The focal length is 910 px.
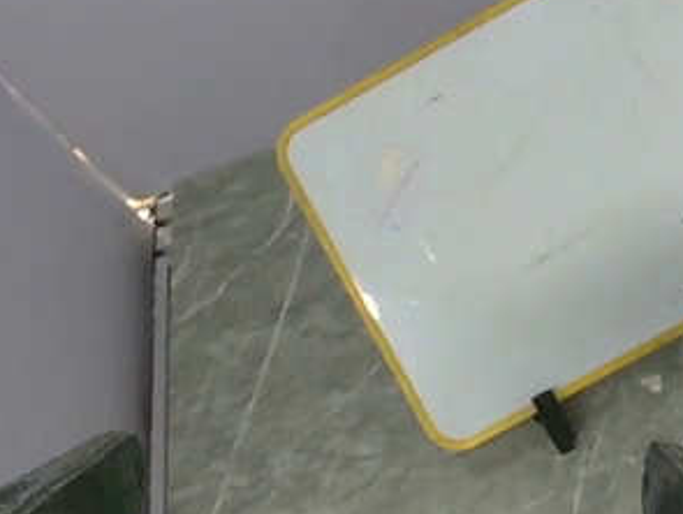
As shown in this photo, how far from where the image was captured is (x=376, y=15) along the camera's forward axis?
63.4cm

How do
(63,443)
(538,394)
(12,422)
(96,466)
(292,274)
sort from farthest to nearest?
(292,274) > (63,443) > (12,422) > (538,394) > (96,466)

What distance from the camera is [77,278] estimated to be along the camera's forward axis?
657mm

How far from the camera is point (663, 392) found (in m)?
0.509

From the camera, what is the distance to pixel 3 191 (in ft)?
2.002

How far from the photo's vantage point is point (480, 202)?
0.513 meters

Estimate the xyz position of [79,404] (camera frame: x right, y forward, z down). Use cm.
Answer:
(-17.4, 60.9, 9.9)

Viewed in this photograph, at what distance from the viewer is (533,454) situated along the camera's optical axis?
0.518 meters

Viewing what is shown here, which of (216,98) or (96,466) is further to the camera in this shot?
(216,98)

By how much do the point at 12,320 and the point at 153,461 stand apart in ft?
0.442

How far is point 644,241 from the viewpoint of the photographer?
19.71 inches

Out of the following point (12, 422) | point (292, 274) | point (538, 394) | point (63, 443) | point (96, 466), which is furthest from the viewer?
point (292, 274)

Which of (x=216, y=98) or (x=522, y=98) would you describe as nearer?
(x=522, y=98)

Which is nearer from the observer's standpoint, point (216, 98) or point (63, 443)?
point (63, 443)

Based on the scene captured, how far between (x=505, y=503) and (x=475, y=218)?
0.165 m

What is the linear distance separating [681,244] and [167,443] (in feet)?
1.184

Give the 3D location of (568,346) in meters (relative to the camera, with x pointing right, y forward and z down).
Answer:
(0.128, 0.503, 0.050)

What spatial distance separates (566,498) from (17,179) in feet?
1.355

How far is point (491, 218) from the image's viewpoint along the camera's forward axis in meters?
0.512

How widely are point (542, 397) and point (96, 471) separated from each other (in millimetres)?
395

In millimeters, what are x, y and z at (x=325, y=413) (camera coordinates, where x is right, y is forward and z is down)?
(-10, 588, 102)

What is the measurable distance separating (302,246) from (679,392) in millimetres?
288

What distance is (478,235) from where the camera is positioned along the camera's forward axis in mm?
512
